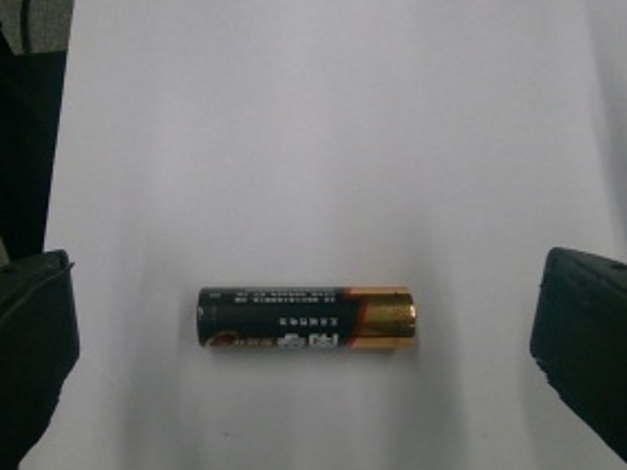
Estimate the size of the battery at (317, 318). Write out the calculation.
Real size ≈ 4.9 cm
Edge pixels: (197, 318), (416, 318)
Size in pixels = 416 - 197 = 219 px
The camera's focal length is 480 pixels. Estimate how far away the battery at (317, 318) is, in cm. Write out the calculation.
Distance = focal length * real size / size in pixels = 480 * 4.9 / 219 = 10.7 cm
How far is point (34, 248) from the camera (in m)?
0.20
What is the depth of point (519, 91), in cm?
13.5
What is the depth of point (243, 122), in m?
0.14
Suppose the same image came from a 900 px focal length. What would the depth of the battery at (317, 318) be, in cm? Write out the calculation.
Distance = focal length * real size / size in pixels = 900 * 4.9 / 219 = 20.1 cm
